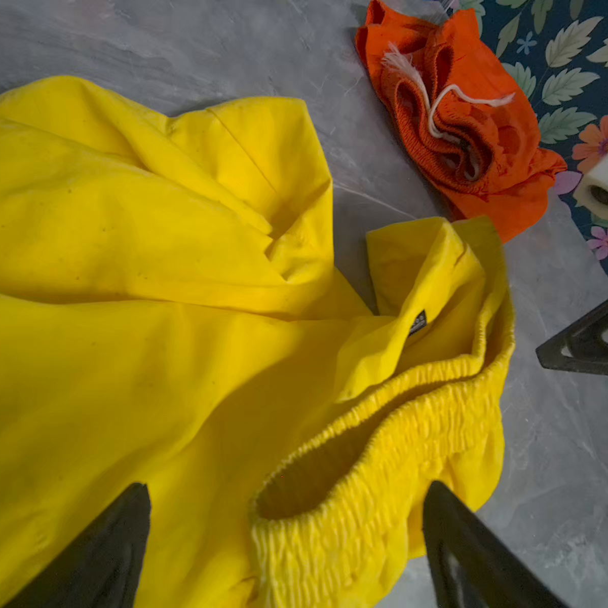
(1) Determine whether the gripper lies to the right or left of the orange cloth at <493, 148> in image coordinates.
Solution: Left
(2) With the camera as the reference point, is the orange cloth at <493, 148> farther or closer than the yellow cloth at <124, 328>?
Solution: Farther
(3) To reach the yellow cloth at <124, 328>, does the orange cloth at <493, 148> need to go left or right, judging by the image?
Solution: Left
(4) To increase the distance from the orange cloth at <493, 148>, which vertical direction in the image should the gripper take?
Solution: Down
